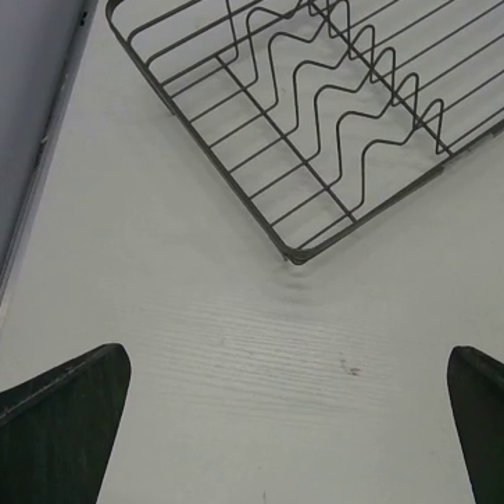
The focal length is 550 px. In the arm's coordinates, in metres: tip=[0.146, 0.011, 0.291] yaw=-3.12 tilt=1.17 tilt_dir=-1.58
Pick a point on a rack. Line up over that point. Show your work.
Rack: at (333, 75)
Where the gripper would land: (279, 417)
Offset right in the picture: about 0.045 m
Offset up in the picture: about 0.308 m
Picture right, in the arm's axes = (cos(yaw), sin(yaw)) = (cos(-3.12), sin(-3.12)) = (-1.000, -0.022)
Picture up, in the arm's axes = (-sin(yaw), cos(yaw)) = (0.022, -1.000)
Move = offset right * picture right + offset up * picture up = 0.045 * (-1.000, -0.022) + 0.308 * (0.022, -1.000) = (-0.038, -0.309) m
Goal = tip + move = (0.146, 0.011) + (-0.038, -0.309) = (0.108, -0.298) m
Distance to move = sqrt((-0.038)^2 + (-0.309)^2) = 0.311 m
Lined up before the move (within 0.02 m)? 0.311 >= 0.02, so no
